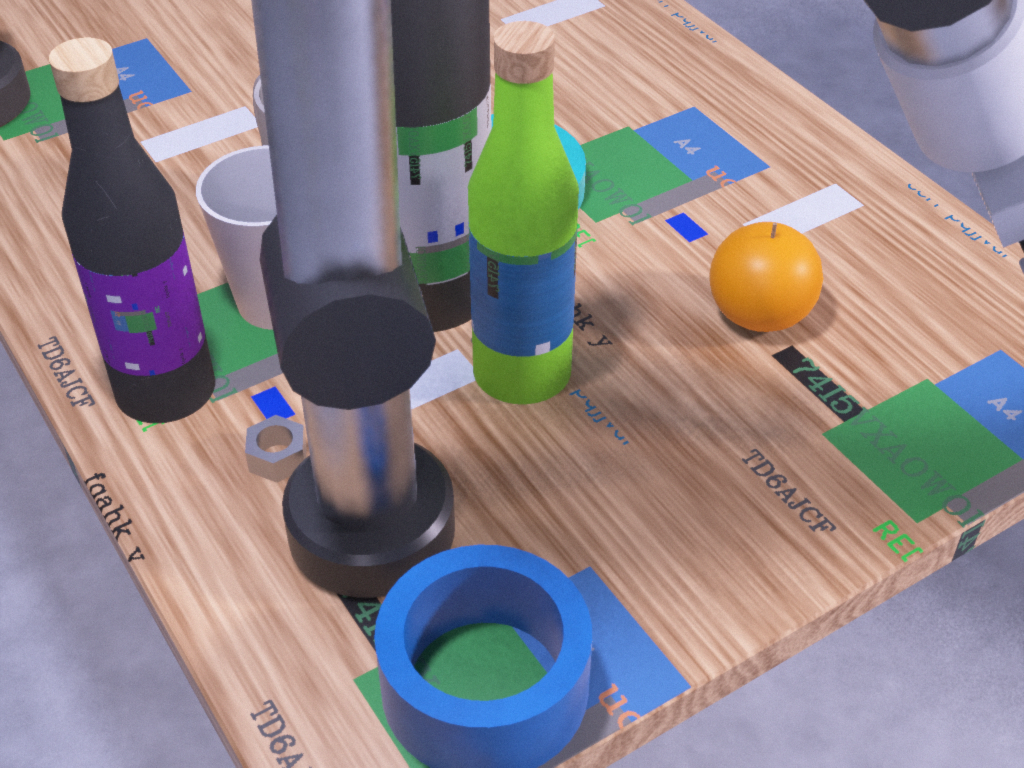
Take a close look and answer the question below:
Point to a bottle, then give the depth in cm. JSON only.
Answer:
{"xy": [523, 229], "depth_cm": 74.0}

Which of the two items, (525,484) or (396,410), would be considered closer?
(396,410)

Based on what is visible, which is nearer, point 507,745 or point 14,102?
point 507,745

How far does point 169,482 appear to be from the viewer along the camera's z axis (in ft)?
2.60

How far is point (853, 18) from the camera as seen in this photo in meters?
2.26

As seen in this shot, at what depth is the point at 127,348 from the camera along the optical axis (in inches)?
30.77

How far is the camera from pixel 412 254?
0.83 m

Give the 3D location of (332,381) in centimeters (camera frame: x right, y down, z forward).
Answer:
(-8.0, -0.1, 62.7)

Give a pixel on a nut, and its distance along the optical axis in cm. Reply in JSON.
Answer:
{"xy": [269, 438], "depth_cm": 80.7}

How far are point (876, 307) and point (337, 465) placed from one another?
15.29 inches

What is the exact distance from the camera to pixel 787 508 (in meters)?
0.78

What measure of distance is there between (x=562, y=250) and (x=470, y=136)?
0.09 m

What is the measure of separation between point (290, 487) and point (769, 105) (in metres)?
0.51

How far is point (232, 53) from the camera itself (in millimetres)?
1100

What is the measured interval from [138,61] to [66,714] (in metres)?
0.66

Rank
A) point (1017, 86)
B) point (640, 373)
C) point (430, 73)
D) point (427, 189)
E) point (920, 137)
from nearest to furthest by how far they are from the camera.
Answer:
point (1017, 86) → point (920, 137) → point (430, 73) → point (427, 189) → point (640, 373)

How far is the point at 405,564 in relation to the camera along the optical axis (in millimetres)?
722

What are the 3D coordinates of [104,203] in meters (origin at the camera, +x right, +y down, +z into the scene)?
(-0.208, -0.092, 0.717)

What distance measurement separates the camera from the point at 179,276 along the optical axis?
76.7 cm
